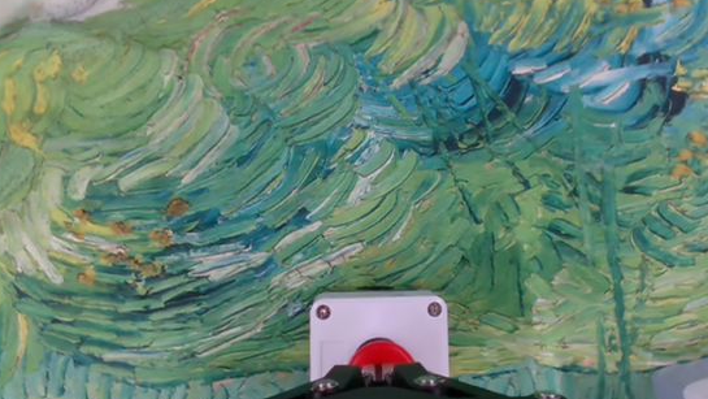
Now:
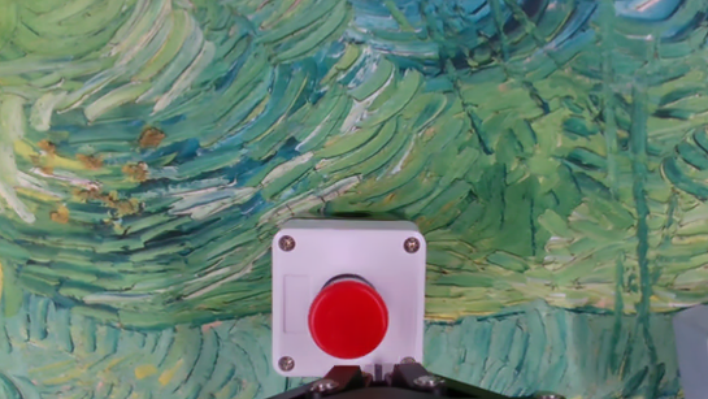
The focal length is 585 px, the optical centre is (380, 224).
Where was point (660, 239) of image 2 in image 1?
[635, 302]
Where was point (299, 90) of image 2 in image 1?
[311, 167]
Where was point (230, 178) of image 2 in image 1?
[246, 244]
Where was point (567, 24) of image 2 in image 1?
[542, 114]
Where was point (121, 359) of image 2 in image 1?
out of view
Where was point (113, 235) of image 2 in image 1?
[136, 296]
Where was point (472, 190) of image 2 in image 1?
[464, 256]
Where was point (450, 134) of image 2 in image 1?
[443, 206]
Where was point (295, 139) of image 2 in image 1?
[306, 209]
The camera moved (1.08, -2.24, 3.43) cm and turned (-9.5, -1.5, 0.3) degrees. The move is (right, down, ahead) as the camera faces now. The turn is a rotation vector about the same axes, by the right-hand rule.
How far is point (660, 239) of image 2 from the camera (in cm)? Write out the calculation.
Same point in image 1: (635, 302)
Lens distortion: small
Without the rotation = (635, 302) rotated by (9.5, 1.5, -0.3) degrees = (651, 203)
Disparity in y = 203 - 239 = -36 px
Pixels from centre = 203 - 224 = -21 px
Depth = (focal length * move down - pixels from centre * move ahead) / disparity = (585 * (-2.24) - (-21) * 3.43) / (-36) = (-1310.4 - (-72.03)) / (-36) = -1238.37 / (-36) = 34.4 cm
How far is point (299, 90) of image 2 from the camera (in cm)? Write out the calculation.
Same point in image 1: (311, 167)
Lens distortion: small
Without the rotation = (311, 167) rotated by (9.5, 1.5, -0.3) degrees = (324, 67)
Disparity in x = 324 - 299 = 25 px
Pixels from centre = 324 - 380 = -56 px
Depth = (focal length * move right - pixels from centre * move ahead) / disparity = (585 * 1.08 - (-56) * 3.43) / 25 = (631.8 - (-192.08)) / 25 = 823.88 / 25 = 33.0 cm
